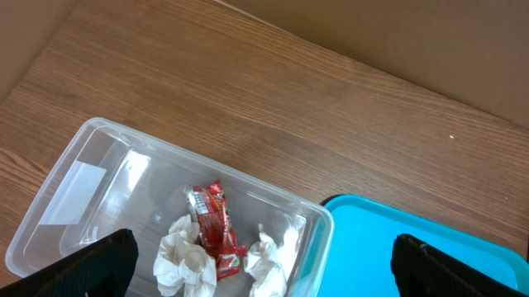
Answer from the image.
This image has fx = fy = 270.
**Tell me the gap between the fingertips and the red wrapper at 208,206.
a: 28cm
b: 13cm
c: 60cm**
a

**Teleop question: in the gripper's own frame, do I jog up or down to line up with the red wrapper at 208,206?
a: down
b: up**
a

